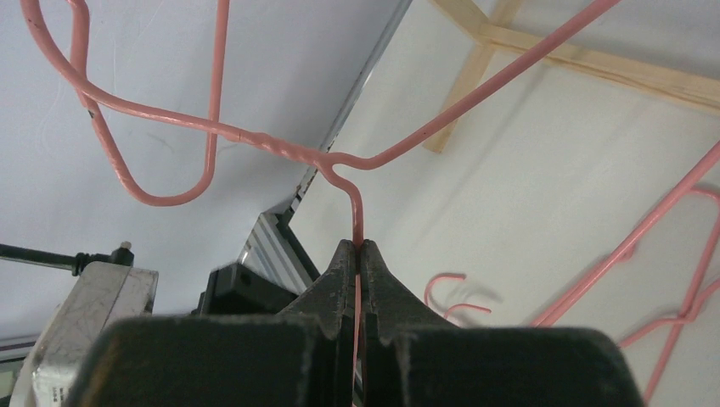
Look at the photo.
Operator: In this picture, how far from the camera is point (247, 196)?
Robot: About 65.8 centimeters.
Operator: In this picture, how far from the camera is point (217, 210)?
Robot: About 64.2 centimeters.
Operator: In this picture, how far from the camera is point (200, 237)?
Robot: About 66.1 centimeters.
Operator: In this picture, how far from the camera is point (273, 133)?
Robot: About 60.1 centimeters.
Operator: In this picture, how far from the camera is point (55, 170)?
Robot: About 45.8 centimeters.
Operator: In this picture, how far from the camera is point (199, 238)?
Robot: About 66.0 centimeters.
